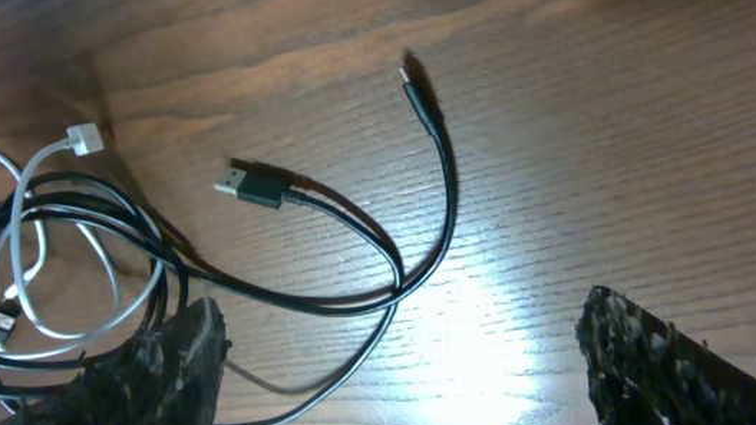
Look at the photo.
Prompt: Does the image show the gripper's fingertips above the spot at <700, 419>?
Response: Yes.

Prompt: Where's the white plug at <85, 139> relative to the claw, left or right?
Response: Left!

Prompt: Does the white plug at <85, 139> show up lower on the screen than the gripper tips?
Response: No.

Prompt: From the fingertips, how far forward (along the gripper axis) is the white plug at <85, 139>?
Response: I'd say 13.5 centimetres.

